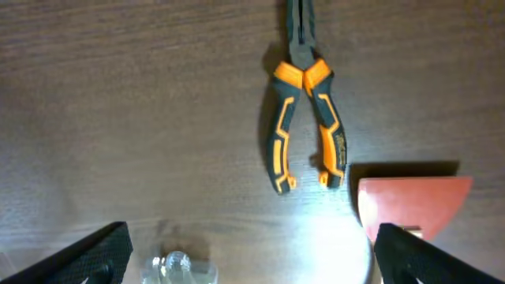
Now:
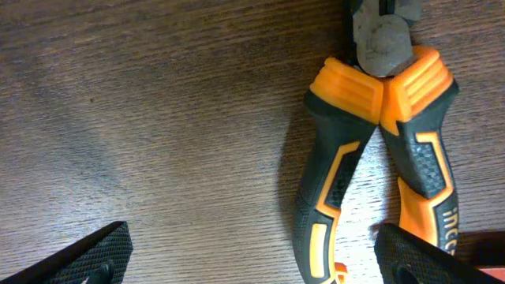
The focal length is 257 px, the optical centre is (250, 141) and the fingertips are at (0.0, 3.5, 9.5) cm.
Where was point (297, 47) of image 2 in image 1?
[267, 57]
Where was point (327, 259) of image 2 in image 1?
[282, 163]
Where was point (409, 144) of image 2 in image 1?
[316, 99]
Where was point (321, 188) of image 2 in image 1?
[278, 121]
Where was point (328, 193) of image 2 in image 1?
[282, 123]
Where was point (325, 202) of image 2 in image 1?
[280, 128]
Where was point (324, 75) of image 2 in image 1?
[279, 68]
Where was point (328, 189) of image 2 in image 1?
[281, 121]
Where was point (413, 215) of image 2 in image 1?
[324, 142]
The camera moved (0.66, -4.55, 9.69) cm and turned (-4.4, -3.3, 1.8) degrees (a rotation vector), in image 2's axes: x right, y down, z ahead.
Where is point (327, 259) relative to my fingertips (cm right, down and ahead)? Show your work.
In image 1: (282, 163)
Lens distortion: small
Corrected for the turn = (282, 163) rotated by (4.4, 3.3, -1.8) degrees = (297, 142)
Parallax in y = 142 - 259 = -117 px
Pixels from centre = 142 - 141 = 1 px
Depth = (focal length * move down - pixels from centre * move ahead) / parallax = (257 * (-4.55) - 1 * 9.69) / (-117) = (-1169.35 - 9.69) / (-117) = -1179.04 / (-117) = 10.1 cm
Right of the camera = (x - centre x) * depth / focal length = (327 - 250) * 10.1 / 257 = 3.0 cm
Down from the camera = (y - centre y) * depth / focal length = (259 - 141) * 10.1 / 257 = 4.6 cm
From the fingertips = (right, down, depth) - fingertips = (3.0, 4.6, 10.1) - (0.0, 3.5, 9.5) = (3.0, 1.1, 0.6) cm
Between the fingers? maybe
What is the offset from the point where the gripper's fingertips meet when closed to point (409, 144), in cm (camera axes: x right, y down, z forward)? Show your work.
In image 1: (316, 99)
Lens distortion: small
Corrected for the turn = (316, 99) rotated by (4.4, 3.3, -1.8) degrees = (332, 75)
Parallax in x = 332 - 409 = -77 px
Pixels from centre = 332 - 250 = 82 px
Depth = (focal length * move right - pixels from centre * move ahead) / parallax = (257 * 0.66 - 82 * 9.69) / (-77) = (169.62 - 794.58) / (-77) = -624.96 / (-77) = 8.1 cm
Right of the camera = (x - centre x) * depth / focal length = (409 - 250) * 8.1 / 257 = 5.0 cm
Down from the camera = (y - centre y) * depth / focal length = (144 - 141) * 8.1 / 257 = 0.1 cm
From the fingertips = (right, down, depth) - fingertips = (5.0, 0.1, 8.1) - (0.0, 3.5, 9.5) = (5.0, -3.4, -1.4) cm
Between the fingers? no
